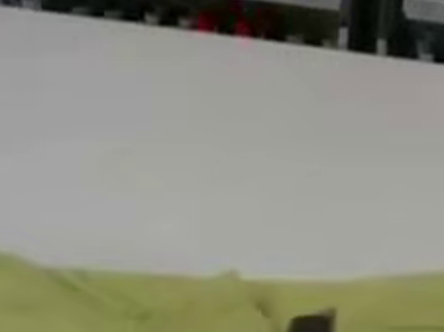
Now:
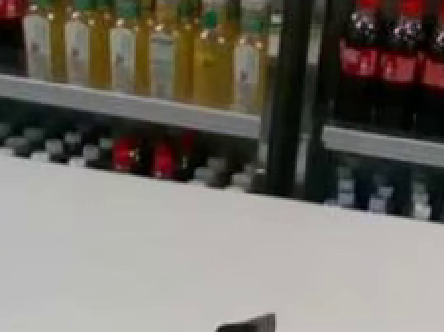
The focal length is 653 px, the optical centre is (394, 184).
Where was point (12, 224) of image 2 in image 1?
[115, 82]
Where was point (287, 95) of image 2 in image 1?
out of view
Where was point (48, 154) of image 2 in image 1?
hidden
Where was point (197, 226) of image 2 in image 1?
[293, 83]
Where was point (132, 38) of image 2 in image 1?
out of view
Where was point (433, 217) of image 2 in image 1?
out of view
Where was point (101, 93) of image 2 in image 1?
out of view
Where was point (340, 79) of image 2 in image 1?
out of view
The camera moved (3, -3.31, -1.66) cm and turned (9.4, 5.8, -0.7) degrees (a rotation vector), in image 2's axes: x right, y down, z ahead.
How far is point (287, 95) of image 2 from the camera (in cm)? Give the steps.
In image 1: out of view, so can't triangulate
Estimated depth ≈ 104.3 cm
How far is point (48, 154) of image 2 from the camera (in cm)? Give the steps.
In image 1: hidden, so can't triangulate
Estimated depth ≈ 120.4 cm
